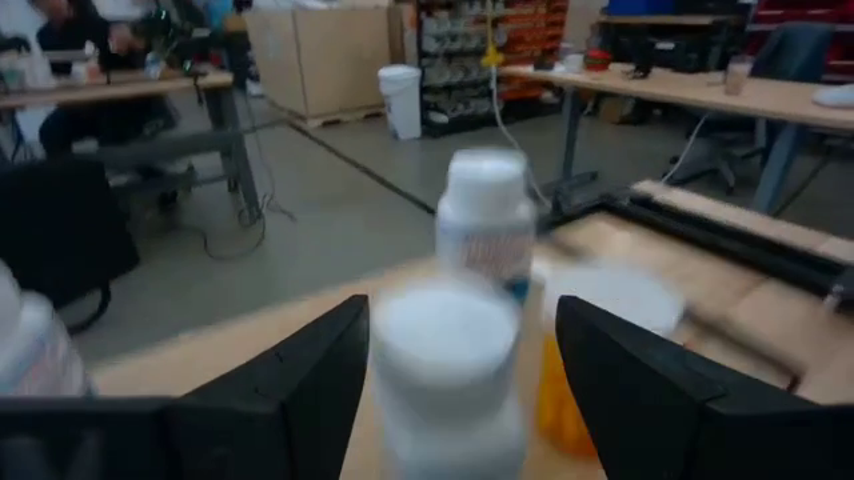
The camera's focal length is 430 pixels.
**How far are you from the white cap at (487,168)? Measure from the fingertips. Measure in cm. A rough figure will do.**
12 centimetres

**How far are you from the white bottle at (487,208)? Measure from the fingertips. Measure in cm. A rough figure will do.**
11 centimetres

